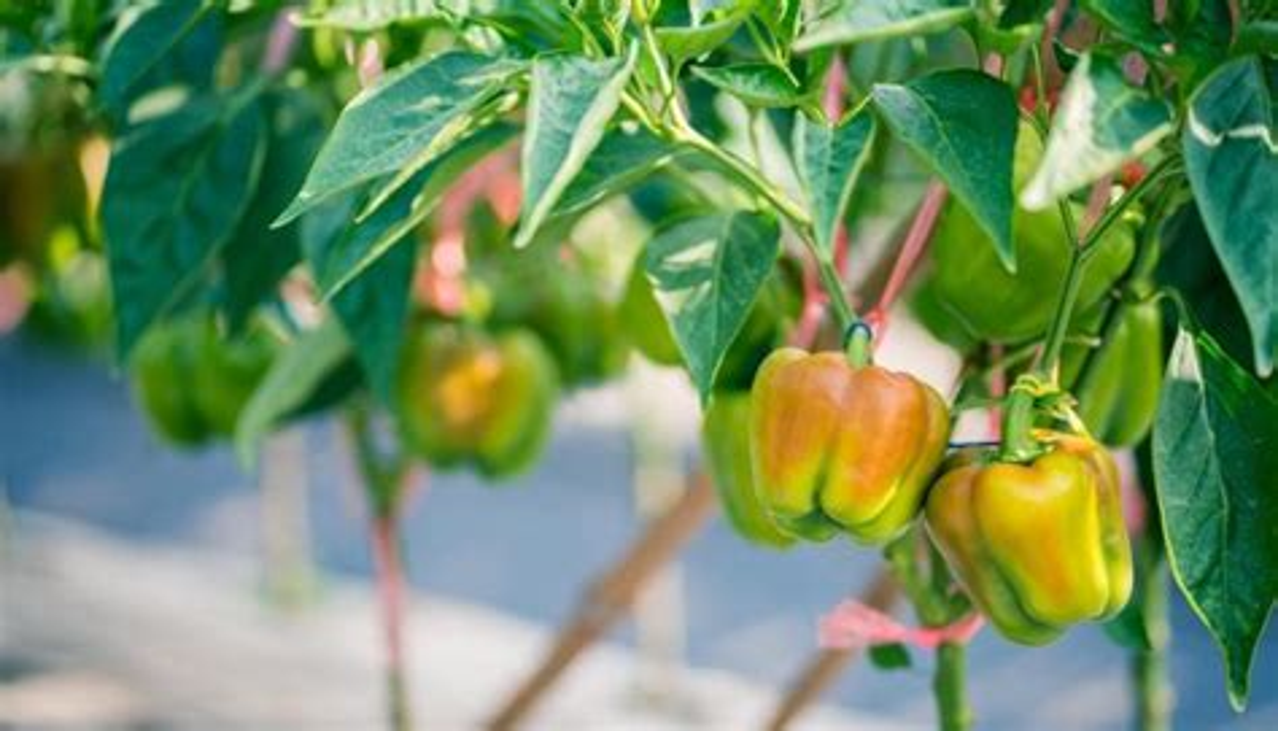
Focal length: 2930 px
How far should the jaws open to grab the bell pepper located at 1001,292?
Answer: 8.3 cm
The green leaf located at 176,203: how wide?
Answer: 6.1 cm
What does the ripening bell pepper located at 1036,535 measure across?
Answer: 7.5 cm
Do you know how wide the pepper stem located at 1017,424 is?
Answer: 1.0 cm
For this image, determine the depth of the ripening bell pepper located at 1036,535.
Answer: 108.5 cm
